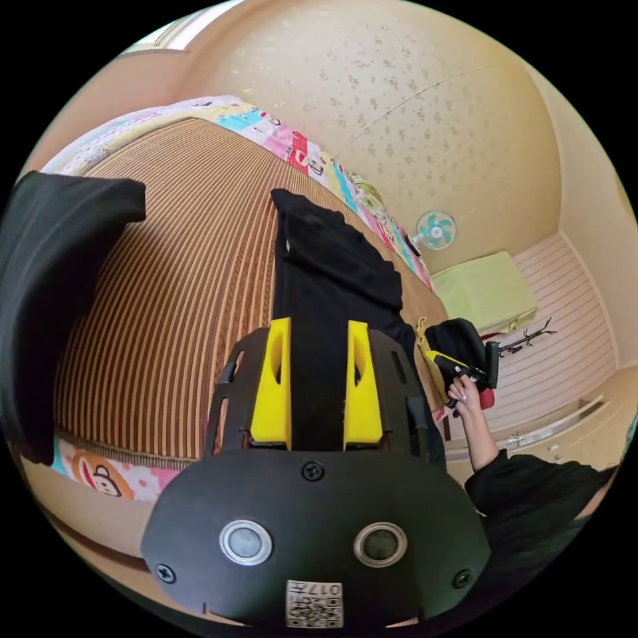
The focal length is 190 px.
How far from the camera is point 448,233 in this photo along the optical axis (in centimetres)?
130.6

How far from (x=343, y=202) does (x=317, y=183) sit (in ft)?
0.52

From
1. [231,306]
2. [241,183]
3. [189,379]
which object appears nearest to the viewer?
[189,379]

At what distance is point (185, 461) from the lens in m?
0.12

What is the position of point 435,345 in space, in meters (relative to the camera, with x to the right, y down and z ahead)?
(0.416, 0.078, 0.617)

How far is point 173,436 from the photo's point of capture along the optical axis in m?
0.12

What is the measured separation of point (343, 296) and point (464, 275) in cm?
247.6

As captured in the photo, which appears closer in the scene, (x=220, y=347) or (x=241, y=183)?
(x=220, y=347)

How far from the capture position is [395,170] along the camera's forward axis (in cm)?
112.8

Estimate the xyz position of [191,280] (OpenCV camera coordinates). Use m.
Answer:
(-0.162, -0.054, 0.194)

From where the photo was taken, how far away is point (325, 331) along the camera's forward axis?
307mm

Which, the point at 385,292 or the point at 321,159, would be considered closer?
the point at 385,292

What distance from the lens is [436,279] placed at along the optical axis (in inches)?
88.03

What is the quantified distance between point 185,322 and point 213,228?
16.4 centimetres

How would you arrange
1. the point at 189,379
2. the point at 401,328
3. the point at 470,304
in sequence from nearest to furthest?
the point at 189,379 < the point at 401,328 < the point at 470,304

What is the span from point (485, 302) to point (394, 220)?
148.6cm

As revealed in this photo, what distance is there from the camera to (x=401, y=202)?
1392 millimetres

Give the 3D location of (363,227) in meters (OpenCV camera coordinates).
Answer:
(0.177, -0.427, 0.751)

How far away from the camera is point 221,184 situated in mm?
285

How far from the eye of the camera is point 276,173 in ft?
1.47

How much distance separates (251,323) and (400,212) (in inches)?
72.23

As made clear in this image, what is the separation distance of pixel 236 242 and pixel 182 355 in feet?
0.64
